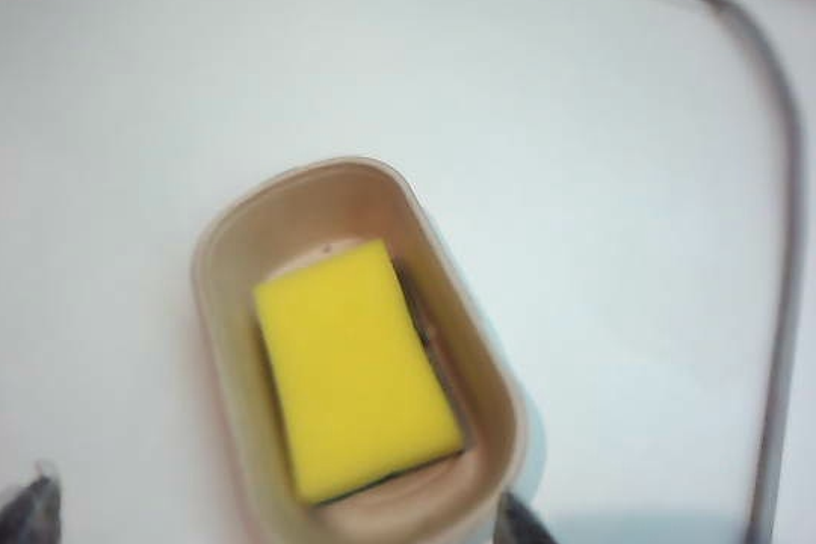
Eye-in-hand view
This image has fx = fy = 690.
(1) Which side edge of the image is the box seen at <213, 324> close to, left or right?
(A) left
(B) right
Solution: (A)
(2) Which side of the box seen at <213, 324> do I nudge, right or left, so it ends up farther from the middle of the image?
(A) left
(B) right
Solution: (B)
